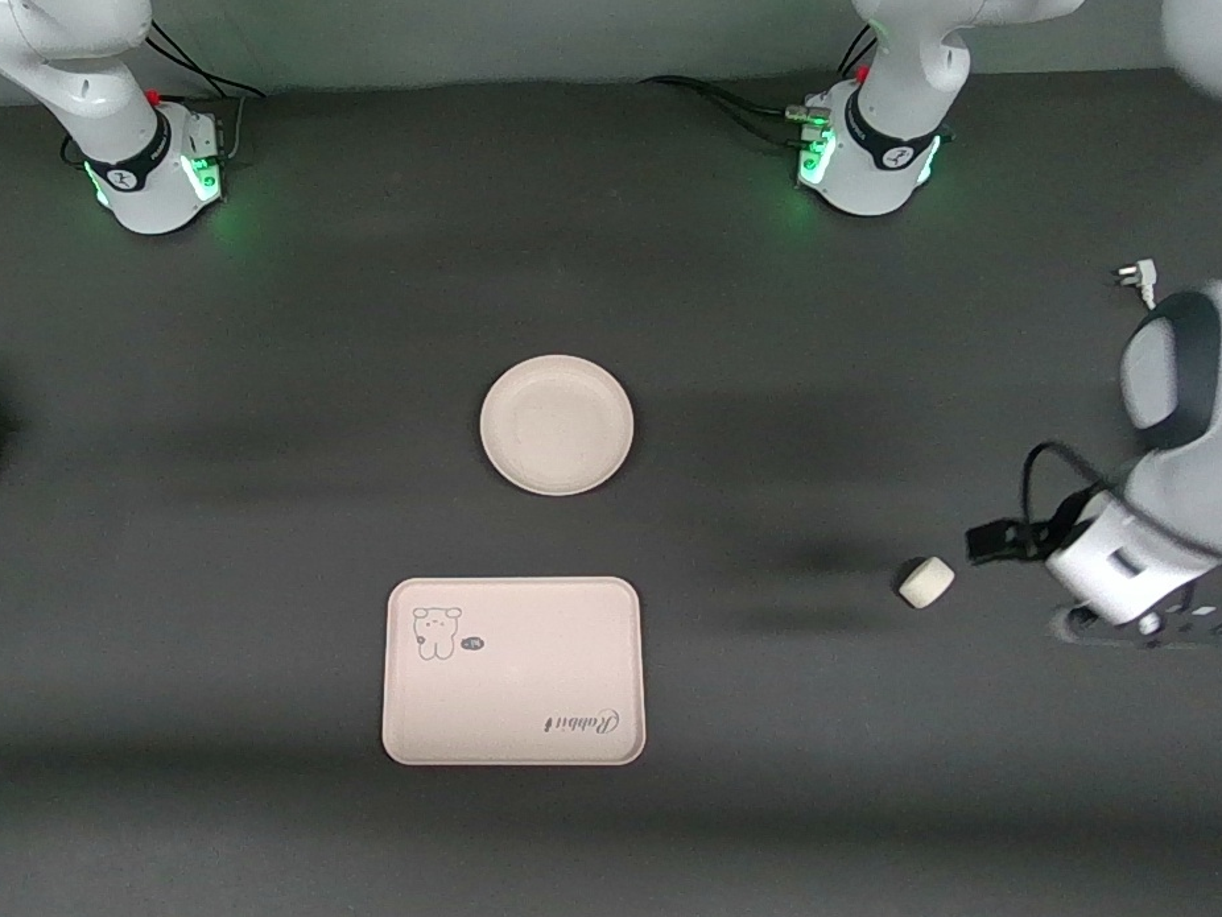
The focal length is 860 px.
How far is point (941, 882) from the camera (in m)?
0.926
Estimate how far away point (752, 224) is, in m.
1.230
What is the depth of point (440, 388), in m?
1.162
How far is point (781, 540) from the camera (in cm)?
106.6
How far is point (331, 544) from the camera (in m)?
1.090
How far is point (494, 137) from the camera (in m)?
1.290
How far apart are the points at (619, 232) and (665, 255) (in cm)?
7.4
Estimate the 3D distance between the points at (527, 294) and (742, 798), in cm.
69.8
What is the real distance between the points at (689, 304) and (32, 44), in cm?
85.4
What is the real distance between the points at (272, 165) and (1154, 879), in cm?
142.4
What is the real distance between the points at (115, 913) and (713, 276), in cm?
108.2
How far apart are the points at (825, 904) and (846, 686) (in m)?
0.235
